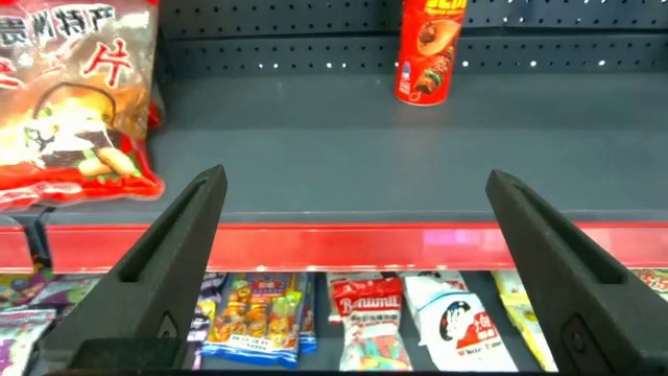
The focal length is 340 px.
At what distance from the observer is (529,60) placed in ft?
1.671

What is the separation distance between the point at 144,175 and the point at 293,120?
175 millimetres

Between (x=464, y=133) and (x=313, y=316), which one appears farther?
(x=313, y=316)

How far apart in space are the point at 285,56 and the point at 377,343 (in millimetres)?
492

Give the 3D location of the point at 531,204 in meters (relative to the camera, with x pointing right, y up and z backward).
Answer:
(0.061, -0.002, -0.106)

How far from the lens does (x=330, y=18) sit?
0.480 meters

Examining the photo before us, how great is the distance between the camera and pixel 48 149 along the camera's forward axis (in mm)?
288

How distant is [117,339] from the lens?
6.3cm

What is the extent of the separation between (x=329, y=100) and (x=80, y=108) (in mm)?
266

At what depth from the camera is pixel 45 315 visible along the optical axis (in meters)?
0.668

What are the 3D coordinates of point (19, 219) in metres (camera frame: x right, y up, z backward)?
(-0.258, -0.019, -0.286)

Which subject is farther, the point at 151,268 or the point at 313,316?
the point at 313,316

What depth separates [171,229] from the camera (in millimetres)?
95

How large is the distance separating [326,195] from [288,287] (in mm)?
421

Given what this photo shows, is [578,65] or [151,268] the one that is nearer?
[151,268]

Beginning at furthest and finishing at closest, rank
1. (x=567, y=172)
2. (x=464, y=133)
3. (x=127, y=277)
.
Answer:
1. (x=464, y=133)
2. (x=567, y=172)
3. (x=127, y=277)

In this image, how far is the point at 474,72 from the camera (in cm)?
51.9

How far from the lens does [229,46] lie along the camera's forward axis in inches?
19.44

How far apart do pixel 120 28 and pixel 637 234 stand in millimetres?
491

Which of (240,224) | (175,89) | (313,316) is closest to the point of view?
(240,224)

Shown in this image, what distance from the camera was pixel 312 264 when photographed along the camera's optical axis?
0.283m

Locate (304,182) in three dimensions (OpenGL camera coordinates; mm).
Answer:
(-26, 13, -318)

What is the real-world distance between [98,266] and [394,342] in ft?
1.586
